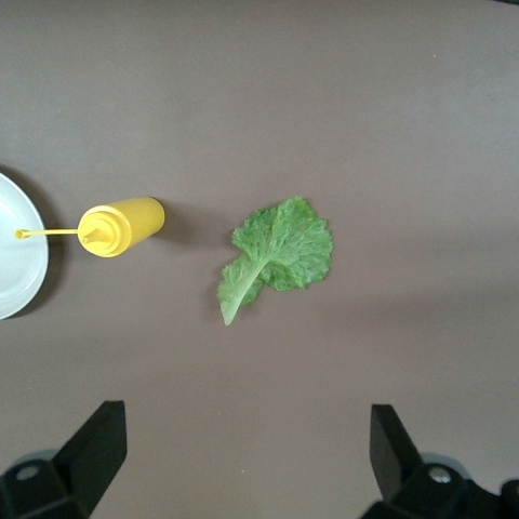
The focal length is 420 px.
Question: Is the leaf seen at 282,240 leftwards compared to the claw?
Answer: No.

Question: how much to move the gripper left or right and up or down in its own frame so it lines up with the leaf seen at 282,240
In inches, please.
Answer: Right by 1 in / up by 2 in.

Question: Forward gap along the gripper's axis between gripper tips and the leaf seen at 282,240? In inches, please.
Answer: 14 in.

